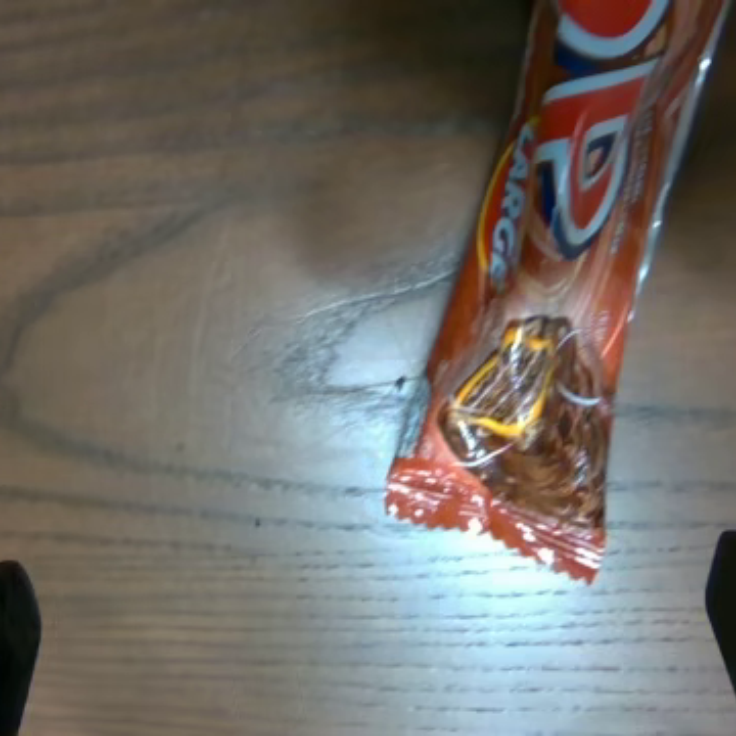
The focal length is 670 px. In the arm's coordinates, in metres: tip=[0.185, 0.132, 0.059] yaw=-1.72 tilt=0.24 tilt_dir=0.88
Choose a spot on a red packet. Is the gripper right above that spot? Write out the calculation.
Red packet: at (499, 467)
Going straight down, the gripper lands at: (410, 444)
Gap right in the image ≈ 0.020 m
Gap up in the image ≈ -0.001 m
Image right, in the arm's axes = (cos(yaw), sin(yaw)) = (cos(-1.72), sin(-1.72)) = (-0.149, -0.989)
Image up, in the arm's axes = (-sin(yaw), cos(yaw)) = (0.989, -0.149)
Move = gap right × image right + gap up × image up = 0.020 × (-0.149, -0.989) + (-0.001) × (0.989, -0.149) = (-0.004, -0.020) m
New position = tip + move = (0.185, 0.132) + (-0.004, -0.020) = (0.181, 0.112) m
Distance to move = √((-0.004)² + (-0.020)²) = 0.02040 m
Lined up (within 0.02 m)? 0.02040 ≥ 0.02, so no
